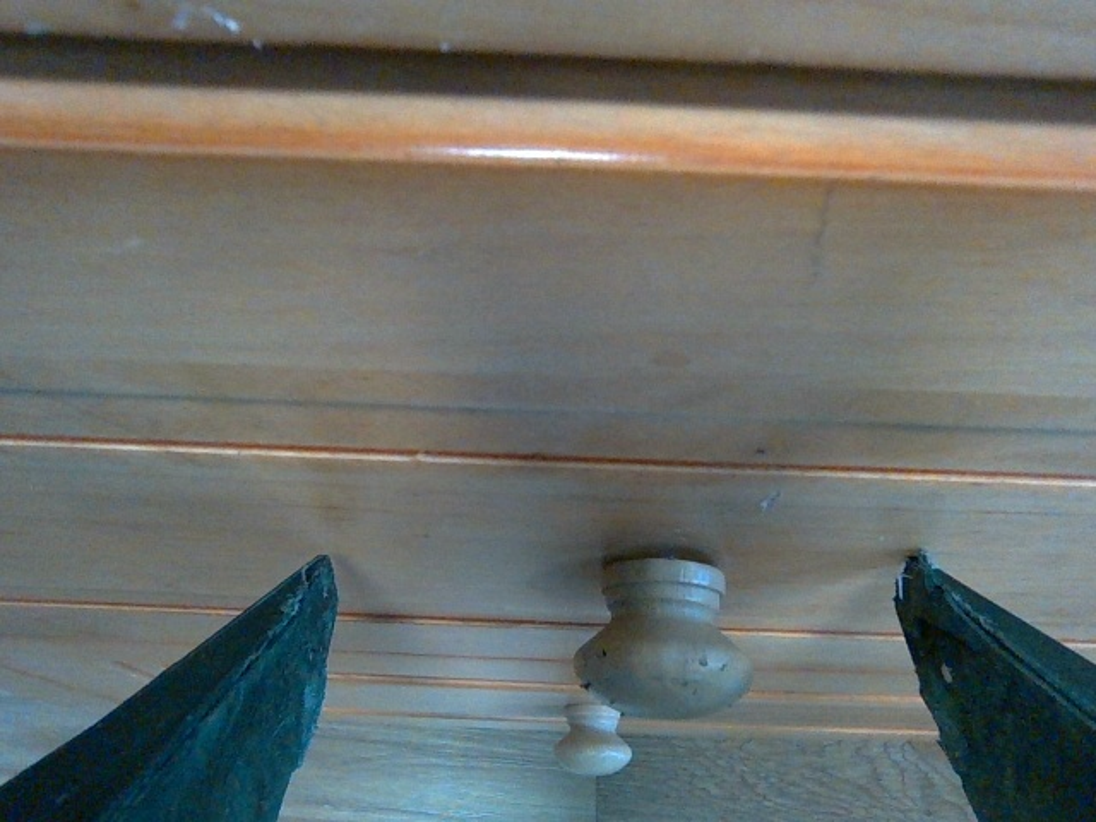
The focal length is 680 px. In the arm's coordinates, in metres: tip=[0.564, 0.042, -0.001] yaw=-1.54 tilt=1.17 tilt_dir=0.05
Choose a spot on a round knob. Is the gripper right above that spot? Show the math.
Round knob: at (591, 749)
Where the gripper would land: (602, 572)
Gap right in the image ≈ 0.003 m
Gap up in the image ≈ 0.005 m (as if seen from straight overhead; perspective puts the point's pixel below the landing spot)
Image right, in the arm's axes = (cos(yaw), sin(yaw)) = (cos(-1.54), sin(-1.54)) = (0.031, -1.000)
Image up, in the arm's axes = (-sin(yaw), cos(yaw)) = (1.000, 0.031)
Move = gap right · image right + gap up · image up = 0.003 · (0.031, -1.000) + 0.005 · (1.000, 0.031) = (0.005, -0.003) m
New position = tip + move = (0.564, 0.042) + (0.005, -0.003) = (0.569, 0.039) m
Distance to move = √(0.005² + (-0.003)²) = 0.006 m
Lined up (within 0.02 m)? 0.006 < 0.02, so yes
